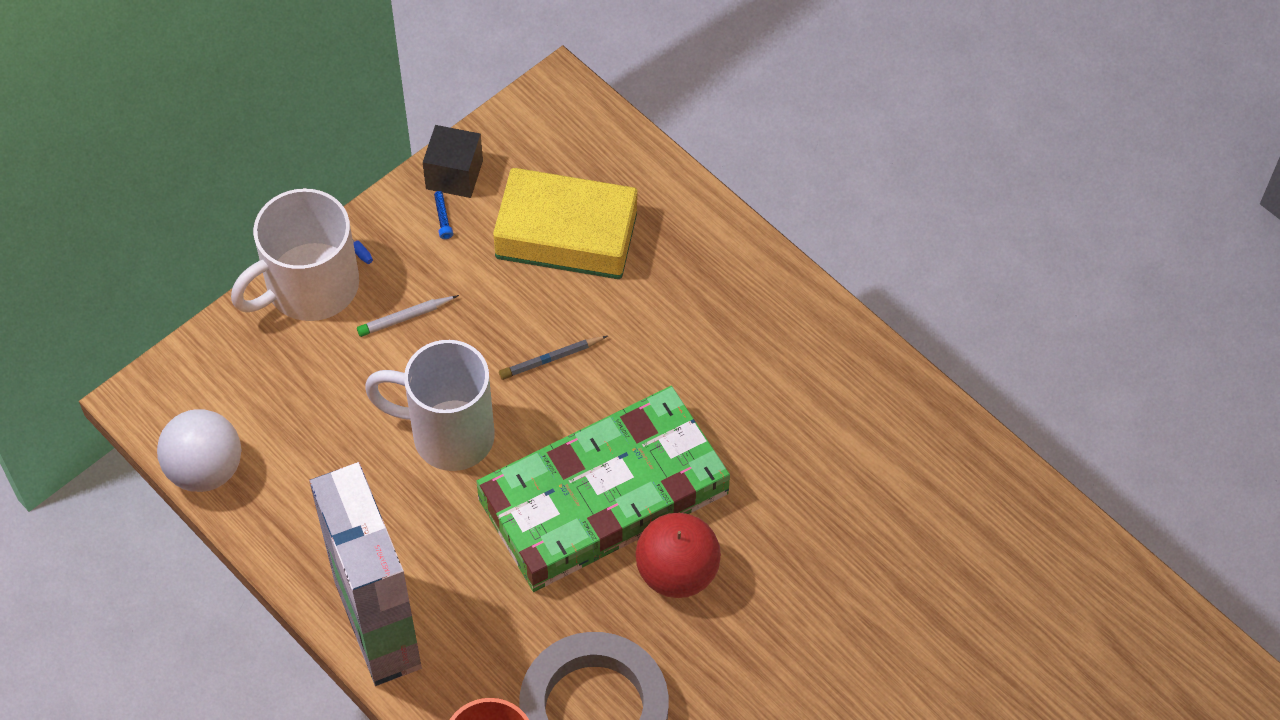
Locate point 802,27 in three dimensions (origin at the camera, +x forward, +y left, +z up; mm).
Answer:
(2896, -203, 416)

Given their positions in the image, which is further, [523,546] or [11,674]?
[11,674]

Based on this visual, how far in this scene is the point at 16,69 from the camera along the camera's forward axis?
2042mm

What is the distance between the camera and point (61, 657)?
2462 millimetres

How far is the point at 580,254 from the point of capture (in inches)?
77.47

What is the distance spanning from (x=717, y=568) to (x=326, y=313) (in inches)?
16.20

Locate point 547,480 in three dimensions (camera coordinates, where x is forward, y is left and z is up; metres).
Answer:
(1.853, 0.074, -0.096)

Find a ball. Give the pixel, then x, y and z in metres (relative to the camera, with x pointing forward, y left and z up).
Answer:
[199, 450], at (1.834, 0.349, -0.072)

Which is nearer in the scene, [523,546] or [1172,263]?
[523,546]

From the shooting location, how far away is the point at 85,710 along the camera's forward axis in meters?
2.432

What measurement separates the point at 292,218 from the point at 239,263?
1.888 ft

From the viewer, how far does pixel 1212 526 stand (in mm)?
2551

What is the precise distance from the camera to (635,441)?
187.2cm

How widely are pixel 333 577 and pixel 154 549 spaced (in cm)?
75.1

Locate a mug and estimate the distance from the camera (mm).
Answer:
[443,388], 1906 mm

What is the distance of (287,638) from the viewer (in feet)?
8.120

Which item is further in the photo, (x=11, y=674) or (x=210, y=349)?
(x=11, y=674)

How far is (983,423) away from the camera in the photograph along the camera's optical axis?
192.3 centimetres

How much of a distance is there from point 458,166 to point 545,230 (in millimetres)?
100
